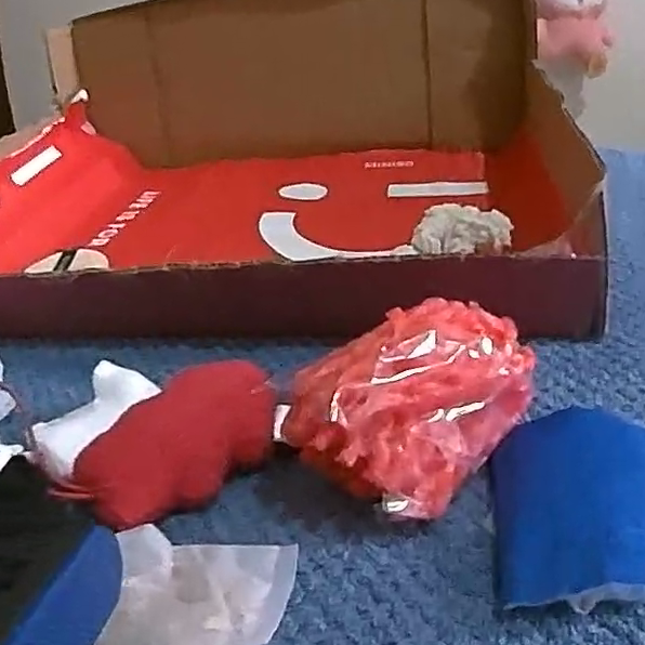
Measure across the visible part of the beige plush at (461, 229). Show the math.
Real span ≈ 4.6 cm
Opposite edges: (413, 229), (512, 229)
Span in pixels = 512 - 413 = 99 px
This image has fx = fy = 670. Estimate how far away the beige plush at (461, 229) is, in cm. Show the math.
Distance from the camera = focal length · real span / span in pixels = 670 · 4.6 / 99 = 31.1 cm
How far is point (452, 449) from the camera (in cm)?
17.9
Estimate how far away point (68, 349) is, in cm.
27.9
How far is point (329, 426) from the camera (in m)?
0.171
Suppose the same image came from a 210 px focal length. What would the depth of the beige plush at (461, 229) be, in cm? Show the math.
Distance from the camera = focal length · real span / span in pixels = 210 · 4.6 / 99 = 9.8 cm
